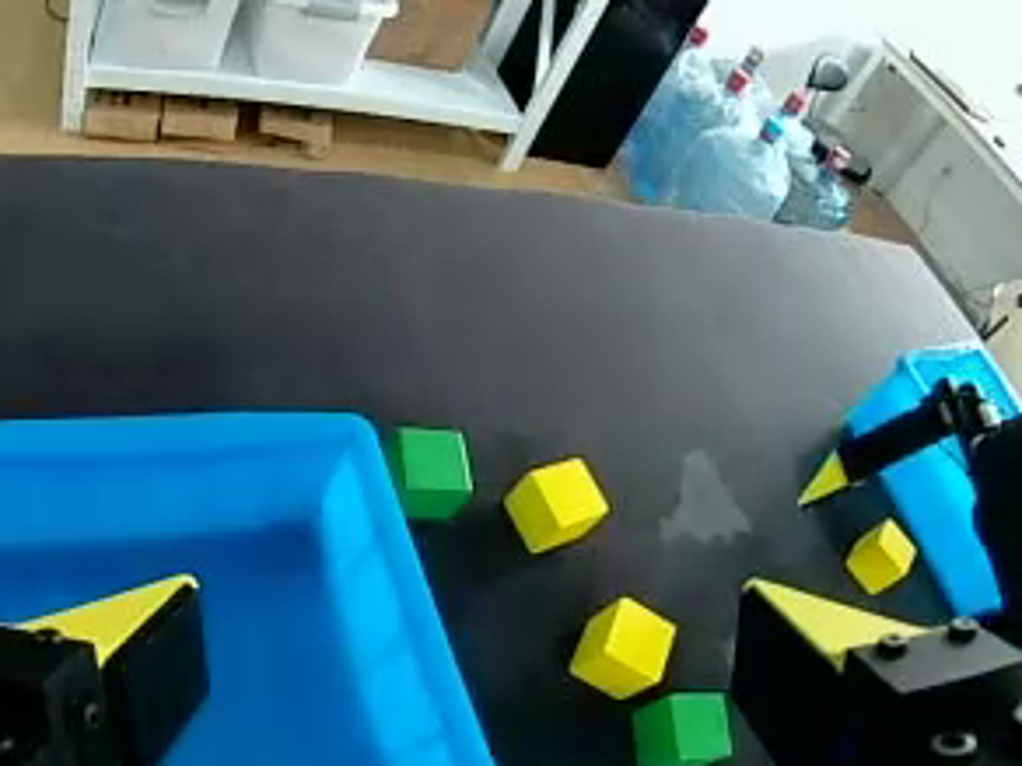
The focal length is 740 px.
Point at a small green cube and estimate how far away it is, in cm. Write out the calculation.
Pixel: (428, 463)
Endpoints: (430, 428), (430, 519)
Size in pixels = 519 − 428 = 91 px
Actual size ≈ 4.0 cm
Depth = focal length × actual size / size in pixels = 740 × 4.0 / 91 = 32.5 cm
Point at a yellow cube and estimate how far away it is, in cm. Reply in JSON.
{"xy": [624, 648], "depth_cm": 27.9}
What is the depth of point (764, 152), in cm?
166.9
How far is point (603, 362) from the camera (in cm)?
43.5
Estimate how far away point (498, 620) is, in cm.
29.9
